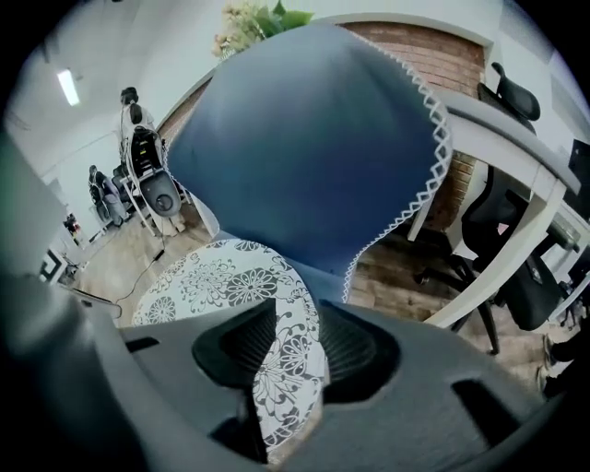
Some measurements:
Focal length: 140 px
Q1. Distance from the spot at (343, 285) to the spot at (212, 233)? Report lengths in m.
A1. 0.691 metres

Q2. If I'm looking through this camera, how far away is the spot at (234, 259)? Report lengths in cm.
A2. 26.3 centimetres

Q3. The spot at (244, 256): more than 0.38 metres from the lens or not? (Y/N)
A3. N

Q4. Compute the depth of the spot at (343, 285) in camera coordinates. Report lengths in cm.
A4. 26.5 centimetres

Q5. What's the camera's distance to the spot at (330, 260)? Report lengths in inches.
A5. 10.1 inches

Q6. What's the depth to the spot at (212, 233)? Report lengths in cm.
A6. 68.1 centimetres

